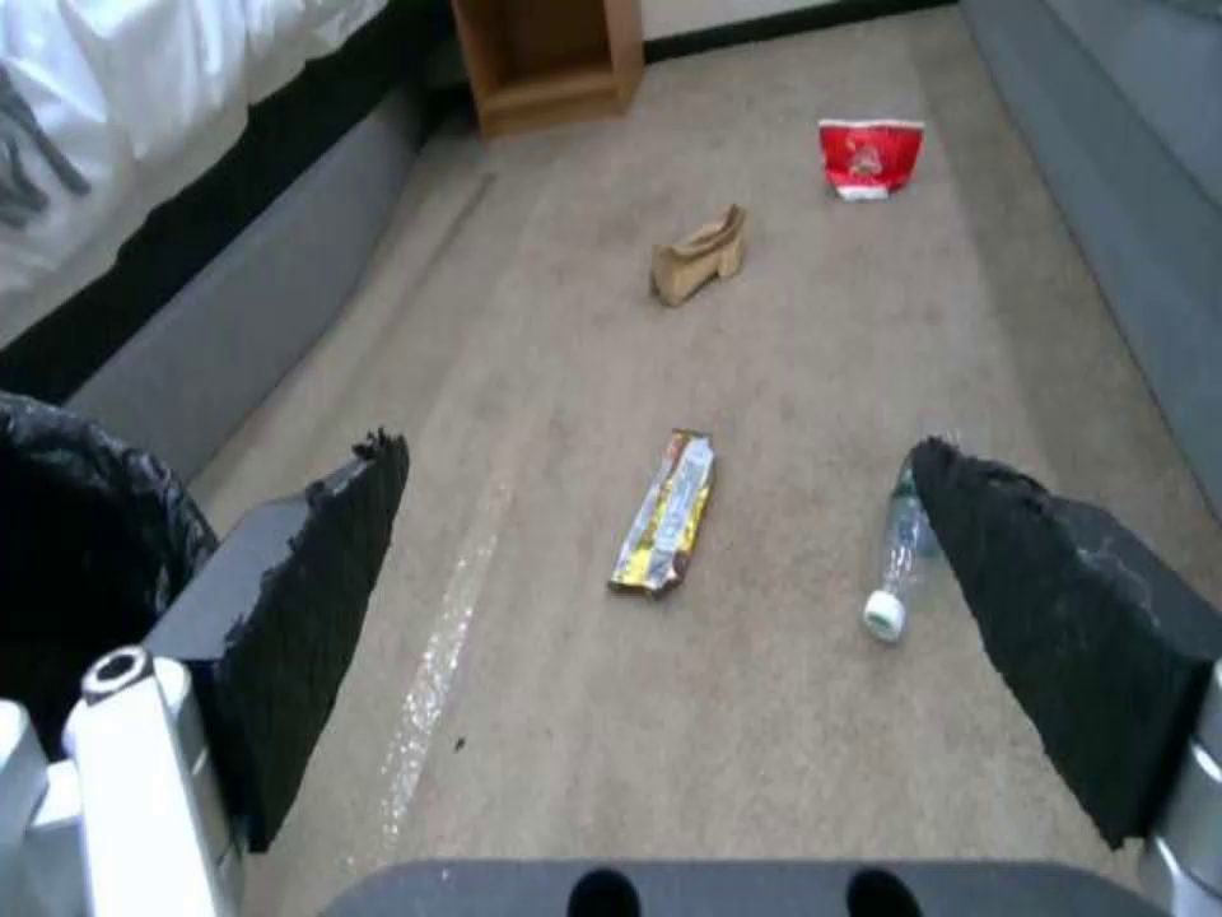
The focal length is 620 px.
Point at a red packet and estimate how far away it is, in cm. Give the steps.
Position in the image: (867, 154)
Edge pixels: (824, 159), (915, 159)
Size in the image = 915 - 824 = 91 px
Actual size ~ 14.3 cm
Depth = focal length * actual size / size in the image = 620 * 14.3 / 91 = 97.4 cm
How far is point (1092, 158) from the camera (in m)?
0.775
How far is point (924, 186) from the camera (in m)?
1.024
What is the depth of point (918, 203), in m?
1.001
